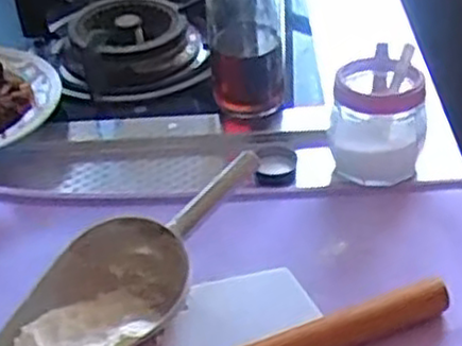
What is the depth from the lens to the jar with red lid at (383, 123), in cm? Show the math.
Edge pixels: (378, 43), (378, 186)
Actual size across the line of sight ≈ 13.1 cm
Size in the image = 186 - 43 = 143 px
Focal length ≈ 780 px
Depth = focal length * actual size / size in the image = 780 * 13.1 / 143 = 71.5 cm
